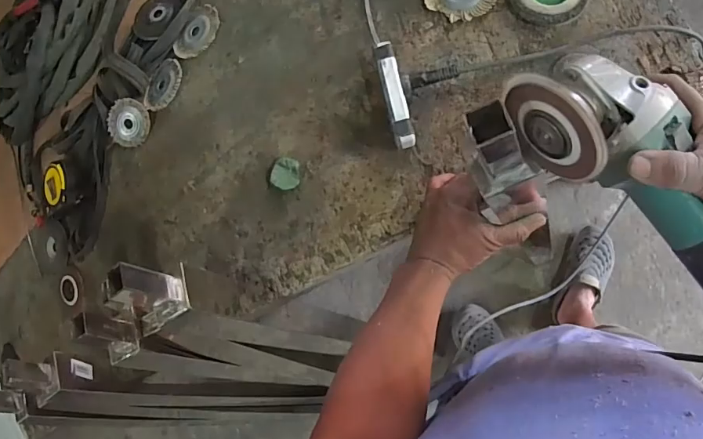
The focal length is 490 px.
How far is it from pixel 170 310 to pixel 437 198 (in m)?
0.28

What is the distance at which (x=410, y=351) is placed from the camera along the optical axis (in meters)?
0.41

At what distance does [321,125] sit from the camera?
608mm

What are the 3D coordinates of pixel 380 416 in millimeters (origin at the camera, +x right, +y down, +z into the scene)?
(17, 148, 347)

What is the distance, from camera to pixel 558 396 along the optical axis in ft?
0.95

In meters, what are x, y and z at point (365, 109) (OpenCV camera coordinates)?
(0.013, -0.135, 0.593)

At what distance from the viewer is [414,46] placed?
0.58m

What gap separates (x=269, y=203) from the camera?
629 mm

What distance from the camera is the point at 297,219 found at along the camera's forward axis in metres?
0.62

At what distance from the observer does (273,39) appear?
0.64m

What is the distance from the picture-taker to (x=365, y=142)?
591 mm

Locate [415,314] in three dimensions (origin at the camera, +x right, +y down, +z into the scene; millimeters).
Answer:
(58, 86, 429)

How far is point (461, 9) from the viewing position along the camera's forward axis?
0.55 meters
